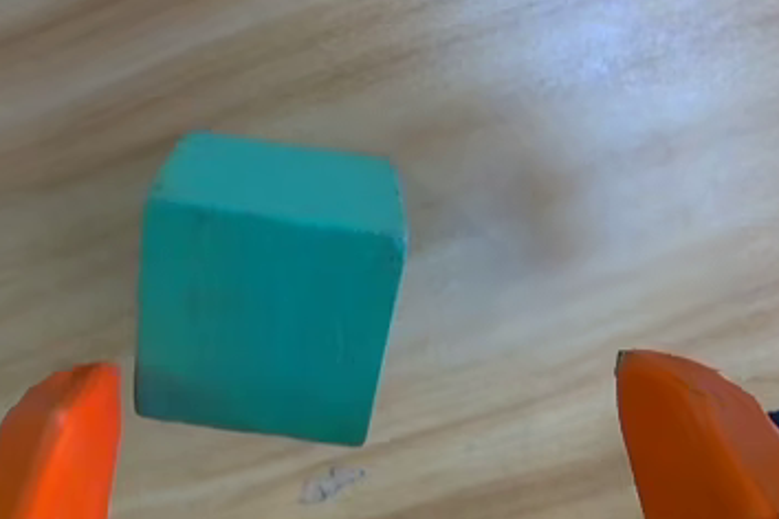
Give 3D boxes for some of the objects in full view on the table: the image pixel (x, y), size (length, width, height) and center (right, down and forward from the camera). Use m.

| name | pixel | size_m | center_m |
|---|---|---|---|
| green block | [269, 282] | [0.042, 0.040, 0.041] | [-0.021, 0.002, 0.156] |

